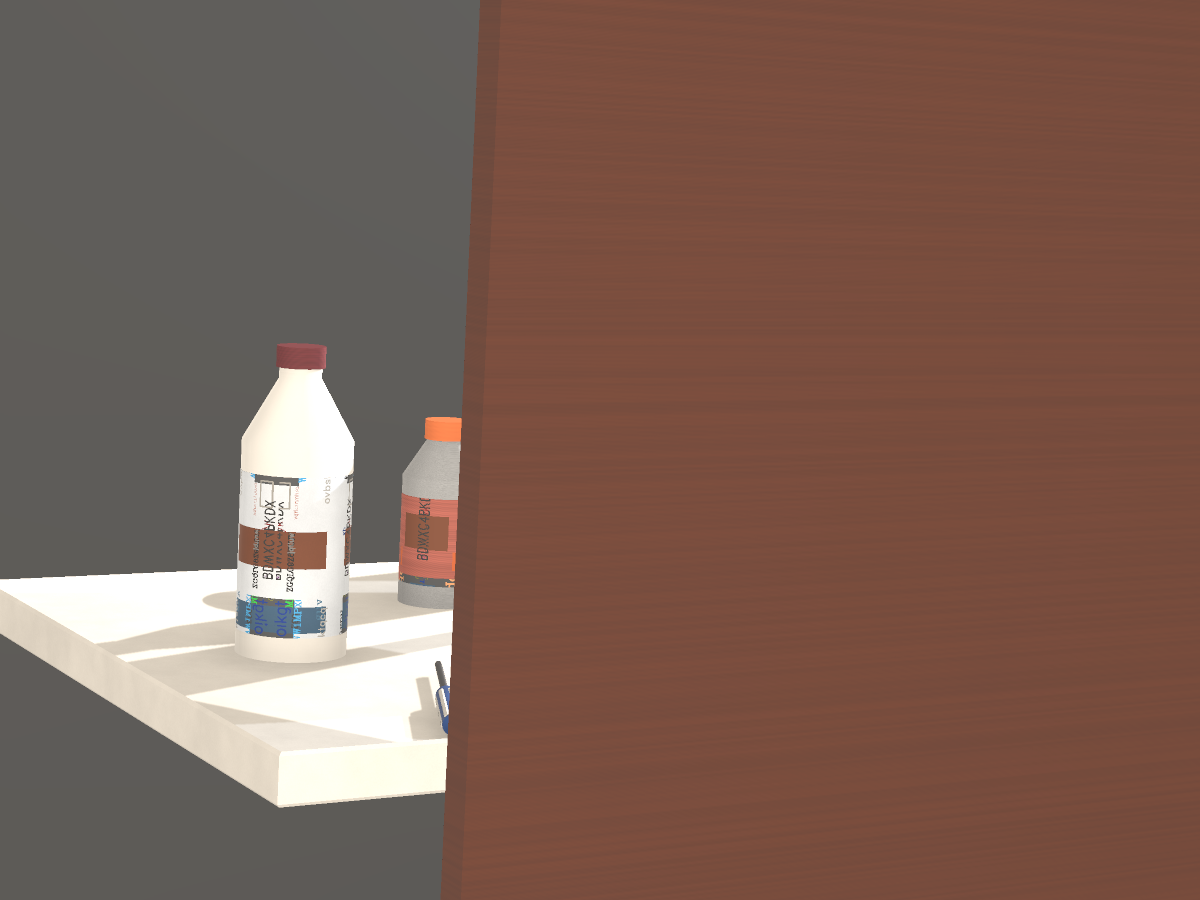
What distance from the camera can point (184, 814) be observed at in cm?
229.4

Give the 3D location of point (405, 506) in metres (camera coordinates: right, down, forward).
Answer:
(-0.132, 0.038, 1.855)

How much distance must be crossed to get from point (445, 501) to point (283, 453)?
0.222 metres

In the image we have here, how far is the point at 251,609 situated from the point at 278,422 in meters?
0.115

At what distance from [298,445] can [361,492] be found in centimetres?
70.0

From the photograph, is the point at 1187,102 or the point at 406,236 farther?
the point at 406,236

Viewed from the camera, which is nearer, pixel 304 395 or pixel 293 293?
pixel 304 395

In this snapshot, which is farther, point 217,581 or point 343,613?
point 217,581

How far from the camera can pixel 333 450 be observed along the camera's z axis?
5.403 feet

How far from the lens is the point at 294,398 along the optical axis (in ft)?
5.408

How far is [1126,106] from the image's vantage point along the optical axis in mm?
1359

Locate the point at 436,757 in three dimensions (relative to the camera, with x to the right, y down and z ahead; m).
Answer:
(-0.088, 0.166, 1.478)

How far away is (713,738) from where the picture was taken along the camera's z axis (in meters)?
1.287

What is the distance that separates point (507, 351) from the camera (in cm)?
120.4

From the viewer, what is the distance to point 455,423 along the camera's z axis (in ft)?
6.064

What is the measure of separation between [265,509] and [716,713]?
0.449 metres

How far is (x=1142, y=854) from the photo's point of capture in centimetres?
143.2
